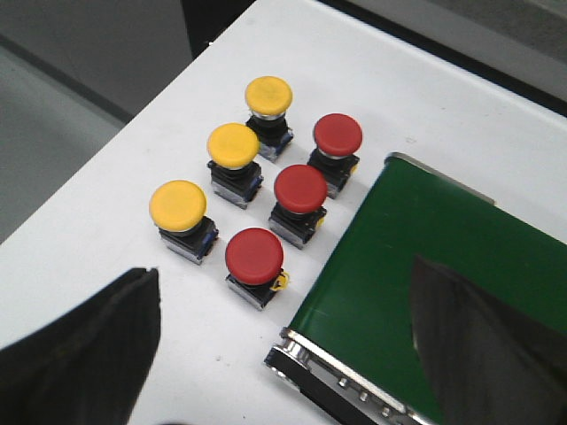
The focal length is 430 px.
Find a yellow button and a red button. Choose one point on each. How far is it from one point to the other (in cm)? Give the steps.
Yellow button: at (178, 204), depth: about 29.3 cm
Red button: at (254, 251), depth: about 28.0 cm
Offset across the image: about 6.1 cm
Depth offset = 29.3 - 28.0 = 1.3 cm
Distance = sqrt(offset across the image^2 + depth offset^2) = sqrt(6.1^2 + 1.3^2) = 6.2 cm
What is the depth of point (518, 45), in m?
0.413
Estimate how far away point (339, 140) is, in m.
0.323
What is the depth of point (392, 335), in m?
0.265
